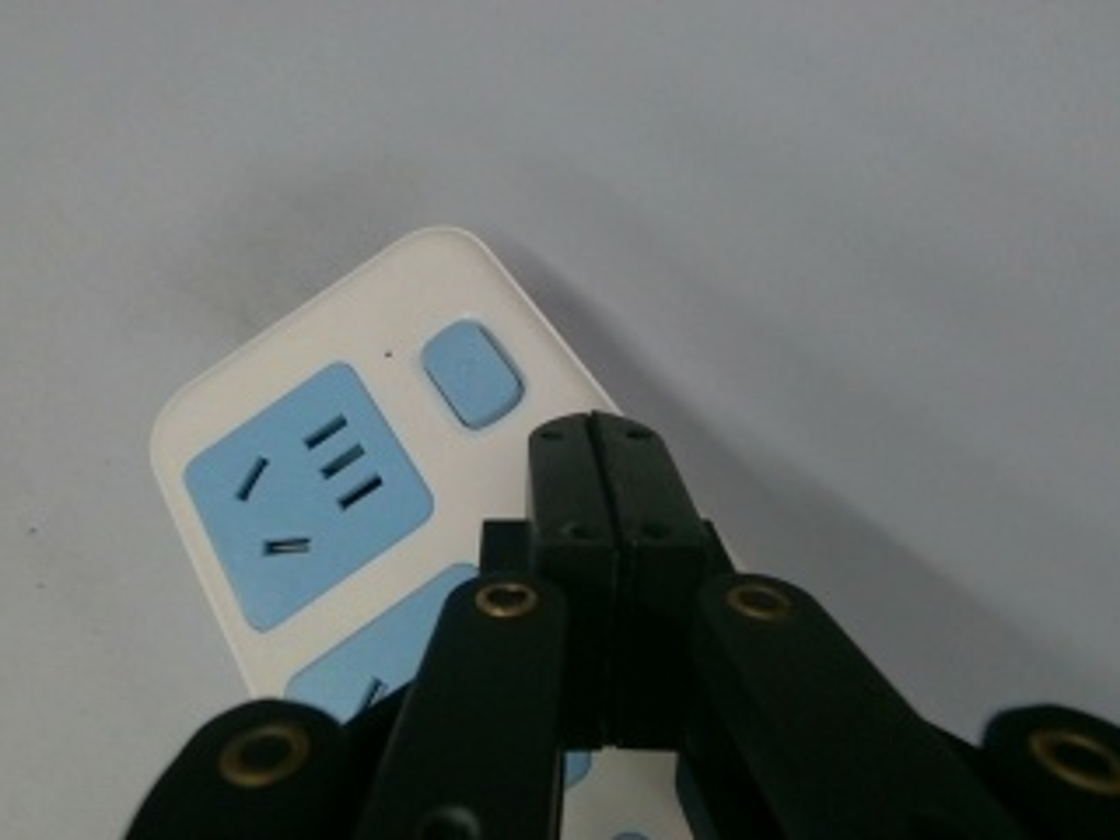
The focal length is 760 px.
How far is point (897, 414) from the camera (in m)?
0.135
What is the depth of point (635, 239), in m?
0.159
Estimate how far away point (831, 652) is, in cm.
6.3
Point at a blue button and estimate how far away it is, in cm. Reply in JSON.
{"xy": [470, 372], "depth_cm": 12.3}
